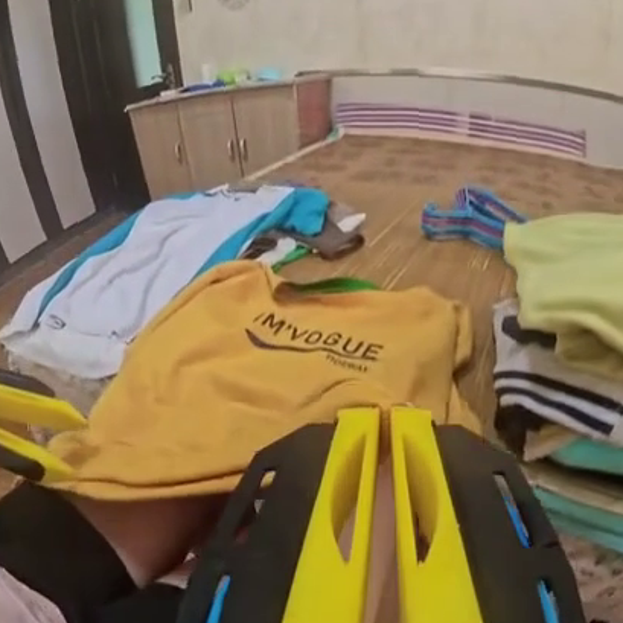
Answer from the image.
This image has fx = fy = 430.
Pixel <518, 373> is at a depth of 45 cm.
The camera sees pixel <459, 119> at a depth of 225 cm.
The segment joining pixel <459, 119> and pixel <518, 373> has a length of 222 cm.
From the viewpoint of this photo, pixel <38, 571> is 30 cm away.
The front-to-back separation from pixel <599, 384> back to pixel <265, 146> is 200 cm.
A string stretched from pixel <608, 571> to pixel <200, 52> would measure 339 cm.
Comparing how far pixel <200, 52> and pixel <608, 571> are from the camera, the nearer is pixel <608, 571>.
